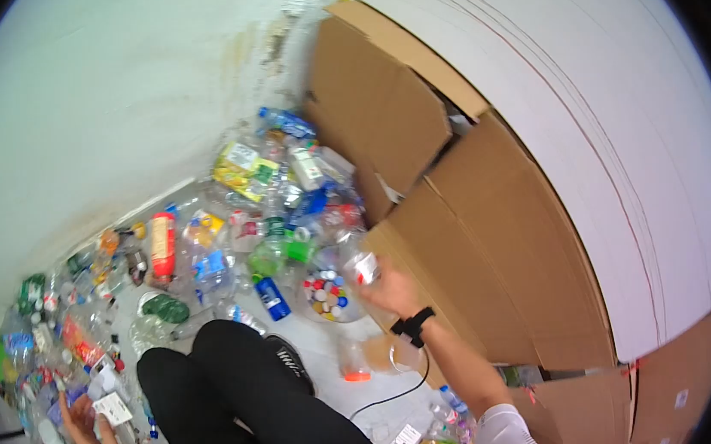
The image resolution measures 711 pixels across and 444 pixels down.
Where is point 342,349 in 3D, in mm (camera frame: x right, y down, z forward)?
(-41, 430, 816)

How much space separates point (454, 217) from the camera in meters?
0.634

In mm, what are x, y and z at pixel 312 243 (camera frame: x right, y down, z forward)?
(-123, 63, 757)

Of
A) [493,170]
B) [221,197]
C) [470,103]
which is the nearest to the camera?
[470,103]

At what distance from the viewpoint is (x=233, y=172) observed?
74.3 centimetres

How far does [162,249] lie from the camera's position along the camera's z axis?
2.085ft

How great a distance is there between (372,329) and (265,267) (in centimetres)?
43.4

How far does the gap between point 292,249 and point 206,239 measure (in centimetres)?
27.2

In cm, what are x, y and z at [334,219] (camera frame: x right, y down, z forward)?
(-5.9, -0.8, 73.6)

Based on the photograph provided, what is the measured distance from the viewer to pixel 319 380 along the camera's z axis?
2.502 ft

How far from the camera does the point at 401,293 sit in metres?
0.477

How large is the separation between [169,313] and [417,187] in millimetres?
816

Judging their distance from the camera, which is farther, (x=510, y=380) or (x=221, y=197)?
(x=510, y=380)

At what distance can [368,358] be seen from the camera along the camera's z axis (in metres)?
0.835

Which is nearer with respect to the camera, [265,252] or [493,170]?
[493,170]

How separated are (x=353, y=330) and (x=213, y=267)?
0.516 metres

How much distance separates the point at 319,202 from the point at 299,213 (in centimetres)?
8.6

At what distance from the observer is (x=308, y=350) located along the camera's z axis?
794 mm

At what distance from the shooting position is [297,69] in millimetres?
694

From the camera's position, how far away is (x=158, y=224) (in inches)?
25.62

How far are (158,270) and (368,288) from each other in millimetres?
632

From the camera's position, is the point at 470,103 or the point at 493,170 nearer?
the point at 470,103

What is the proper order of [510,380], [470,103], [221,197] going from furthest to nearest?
[510,380], [221,197], [470,103]
